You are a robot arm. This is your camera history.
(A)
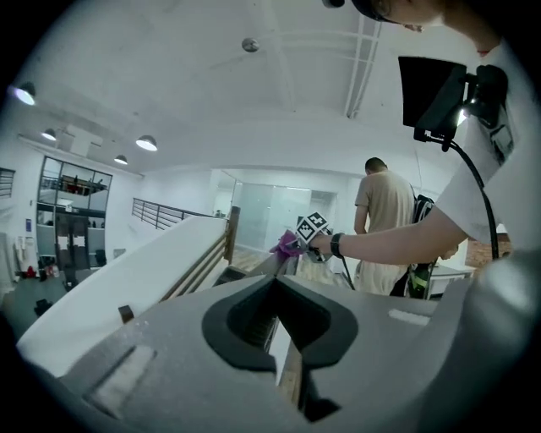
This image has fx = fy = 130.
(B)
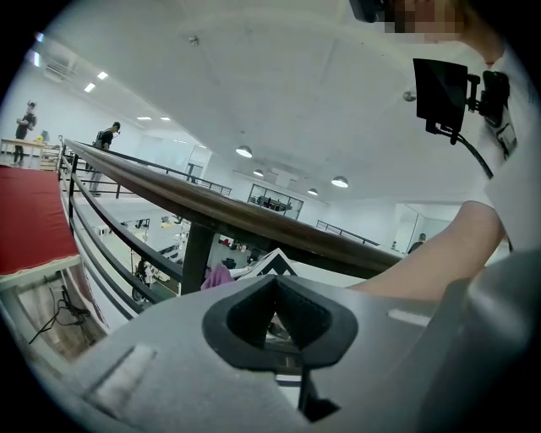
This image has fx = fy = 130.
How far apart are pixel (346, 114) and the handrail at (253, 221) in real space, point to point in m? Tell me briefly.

Approximately 3.56m.

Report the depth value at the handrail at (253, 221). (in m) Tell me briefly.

It's roughly 0.24m from the lens.

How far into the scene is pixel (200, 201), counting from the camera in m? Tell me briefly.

Estimated at 0.24m.

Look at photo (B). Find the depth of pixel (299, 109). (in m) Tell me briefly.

I'd say 2.71m.

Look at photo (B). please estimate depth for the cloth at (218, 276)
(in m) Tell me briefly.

That's 0.25m.

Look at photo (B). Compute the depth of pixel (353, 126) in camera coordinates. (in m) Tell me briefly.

2.55m.

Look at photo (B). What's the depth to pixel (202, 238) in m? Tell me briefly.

0.26m, roughly.

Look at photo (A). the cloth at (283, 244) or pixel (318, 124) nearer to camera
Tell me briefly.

The closer one is the cloth at (283, 244).

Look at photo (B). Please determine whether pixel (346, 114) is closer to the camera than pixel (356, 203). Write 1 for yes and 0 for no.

1

